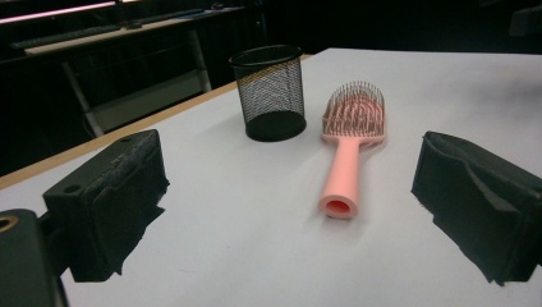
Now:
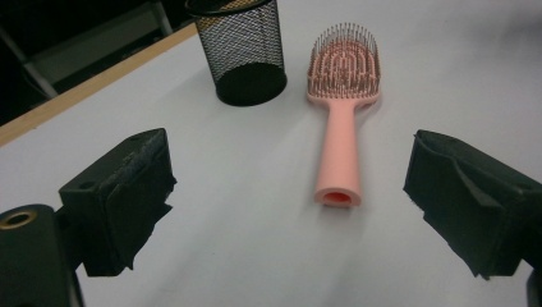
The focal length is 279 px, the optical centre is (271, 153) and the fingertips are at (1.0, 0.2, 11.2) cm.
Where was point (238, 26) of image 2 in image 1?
[269, 79]
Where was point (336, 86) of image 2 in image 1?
[346, 127]
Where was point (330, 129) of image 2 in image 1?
[337, 157]
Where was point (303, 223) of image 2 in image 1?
[307, 230]
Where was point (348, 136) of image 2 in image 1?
[352, 161]
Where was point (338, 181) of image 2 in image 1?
[338, 190]
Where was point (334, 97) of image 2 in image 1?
[343, 135]
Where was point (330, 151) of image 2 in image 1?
[335, 171]
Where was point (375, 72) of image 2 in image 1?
[381, 118]
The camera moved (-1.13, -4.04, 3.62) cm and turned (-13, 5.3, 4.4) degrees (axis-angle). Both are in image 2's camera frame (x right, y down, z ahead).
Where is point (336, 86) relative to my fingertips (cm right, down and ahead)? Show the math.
Match in image 1: (346, 127)
Lens distortion: small
Without the rotation = (346, 127) rotated by (13, -5.3, -4.4) degrees = (317, 57)
Shift in y = 57 - 86 = -29 px
Pixels from centre = 57 - 153 = -96 px
Depth = (focal length * move down - pixels from centre * move ahead) / shift = (279 * (-4.04) - (-96) * 3.62) / (-29) = (-1127.16 - (-347.52)) / (-29) = -779.64 / (-29) = 26.9 cm
Right of the camera ≈ 6.4 cm
Down from the camera ≈ -6.6 cm
Offset = (right, down, depth) - fingertips = (6.4, -6.6, 26.9) - (1.0, 0.2, 11.2) = (5.4, -6.8, 15.7) cm
Would the fingertips close on that exact spot? no
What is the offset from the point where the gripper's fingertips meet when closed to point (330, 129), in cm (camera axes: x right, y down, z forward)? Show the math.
Match in image 1: (337, 157)
Lens distortion: small
Without the rotation = (337, 157) rotated by (13, -5.3, -4.4) degrees = (309, 89)
Shift in y = 89 - 129 = -40 px
Pixels from centre = 89 - 153 = -64 px
Depth = (focal length * move down - pixels from centre * move ahead) / shift = (279 * (-4.04) - (-64) * 3.62) / (-40) = (-1127.16 - (-231.68)) / (-40) = -895.48 / (-40) = 22.4 cm
Right of the camera = (x - centre x) * depth / focal length = (330 - 271) * 22.4 / 279 = 4.7 cm
Down from the camera = (y - centre y) * depth / focal length = (129 - 153) * 22.4 / 279 = -1.9 cm
Offset = (right, down, depth) - fingertips = (4.7, -1.9, 22.4) - (1.0, 0.2, 11.2) = (3.7, -2.1, 11.2) cm
Would the fingertips close on that exact spot? no
